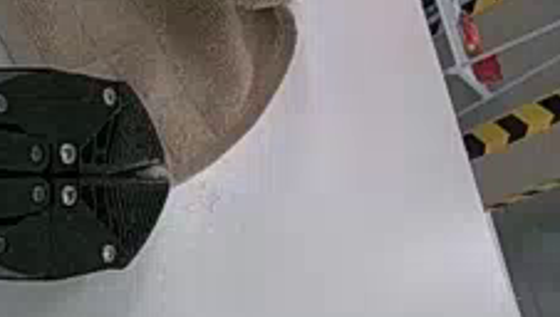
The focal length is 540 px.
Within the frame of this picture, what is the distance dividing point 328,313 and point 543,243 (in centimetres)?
402.8

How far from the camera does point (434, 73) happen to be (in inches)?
21.45

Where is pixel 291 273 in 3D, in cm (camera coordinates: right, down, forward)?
(0.6, 5.5, 25.8)

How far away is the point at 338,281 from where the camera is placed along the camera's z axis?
28.0 cm

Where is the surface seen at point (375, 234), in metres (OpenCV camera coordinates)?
(0.059, 0.047, 0.327)

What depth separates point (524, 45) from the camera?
7.077 ft

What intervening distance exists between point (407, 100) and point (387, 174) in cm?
10.9

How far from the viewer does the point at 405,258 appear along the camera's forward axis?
0.339m

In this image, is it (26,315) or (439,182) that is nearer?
(26,315)

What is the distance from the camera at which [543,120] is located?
6.723 feet

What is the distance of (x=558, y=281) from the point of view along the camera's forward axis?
3.682m

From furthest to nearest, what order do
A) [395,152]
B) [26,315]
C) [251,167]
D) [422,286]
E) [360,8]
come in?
[360,8] → [395,152] → [422,286] → [251,167] → [26,315]

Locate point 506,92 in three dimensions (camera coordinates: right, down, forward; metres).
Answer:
(0.940, -0.273, 2.139)

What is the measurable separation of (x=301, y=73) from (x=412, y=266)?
0.144 meters

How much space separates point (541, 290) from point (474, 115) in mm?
1710

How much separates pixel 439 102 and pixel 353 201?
235 mm

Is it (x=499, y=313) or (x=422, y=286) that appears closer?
(x=422, y=286)

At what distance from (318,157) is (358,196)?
1.49 inches

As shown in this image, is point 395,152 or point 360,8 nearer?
point 395,152

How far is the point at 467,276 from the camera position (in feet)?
1.302

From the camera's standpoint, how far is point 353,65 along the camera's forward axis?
0.404 metres

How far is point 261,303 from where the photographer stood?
23.6 cm

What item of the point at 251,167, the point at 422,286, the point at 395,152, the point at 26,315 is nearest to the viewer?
the point at 26,315
